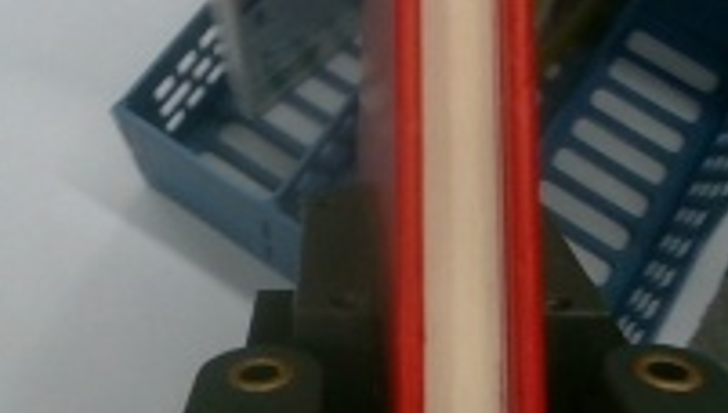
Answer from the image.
1. Straight-line distance, the spot at pixel (143, 143) to the spot at pixel (306, 67) (mm)? Tell me briefly.
approx 116 millimetres
2. Could you figure out which of the spot at pixel (414, 364) and the spot at pixel (635, 266) is farther away? Tell me briefly.
The spot at pixel (635, 266), I'd say.
3. Estimate depth: the spot at pixel (226, 34). I need it in mm. Tell me briefly.
Approximately 369 millimetres.
4. For this image, is the spot at pixel (143, 143) less than 800 millimetres away from the camera?
yes
5. Find the real distance, not the image one, between the spot at pixel (635, 266) and the spot at pixel (226, 34). I need it in mm. Tell me briefly.
I'd say 247 millimetres.
